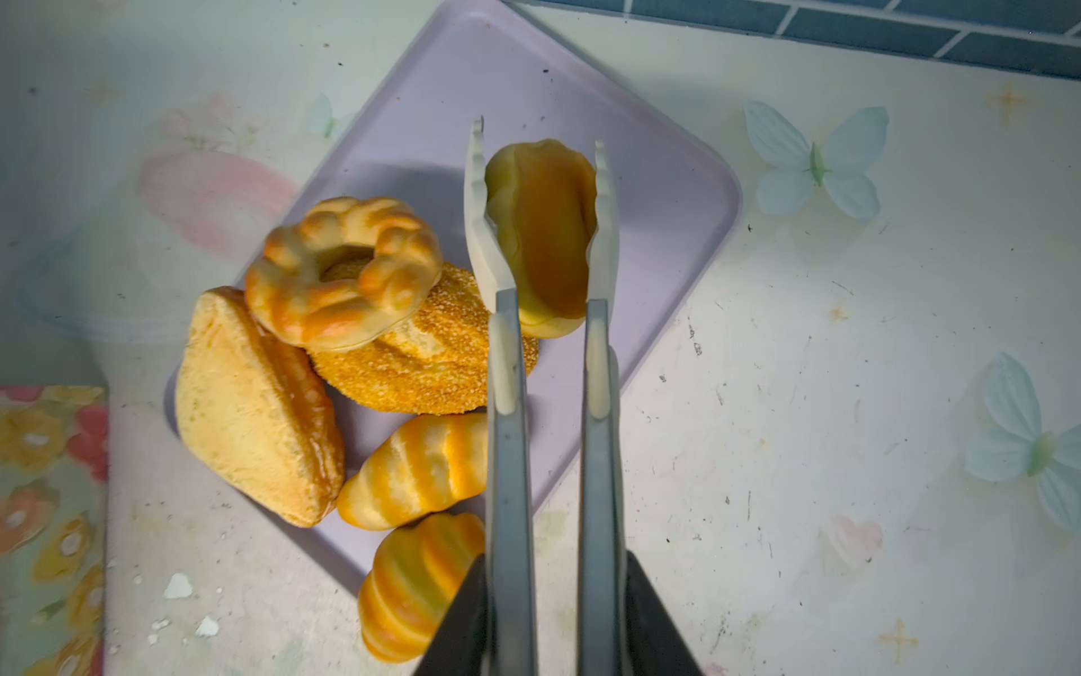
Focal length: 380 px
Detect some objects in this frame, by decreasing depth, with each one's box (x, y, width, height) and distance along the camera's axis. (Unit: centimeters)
purple tray: [267, 0, 474, 593]; 28.1 cm
braided ring bread: [245, 197, 198, 153]; 19.8 cm

